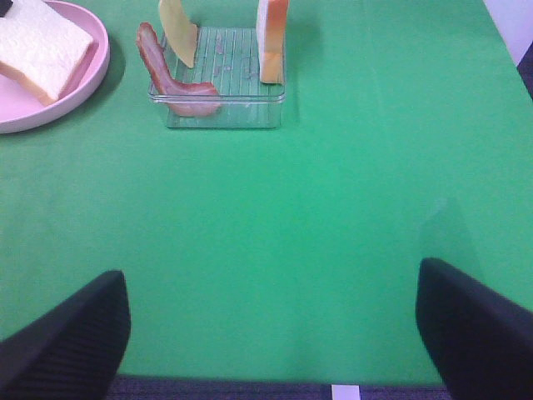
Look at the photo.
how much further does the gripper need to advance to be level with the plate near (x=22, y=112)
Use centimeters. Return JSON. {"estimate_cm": 34.5}
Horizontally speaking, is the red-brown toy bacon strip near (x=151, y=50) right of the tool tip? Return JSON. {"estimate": false}
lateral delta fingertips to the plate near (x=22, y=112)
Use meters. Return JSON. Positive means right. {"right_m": -0.249}
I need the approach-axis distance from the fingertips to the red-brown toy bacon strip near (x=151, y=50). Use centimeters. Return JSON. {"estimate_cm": 32.2}
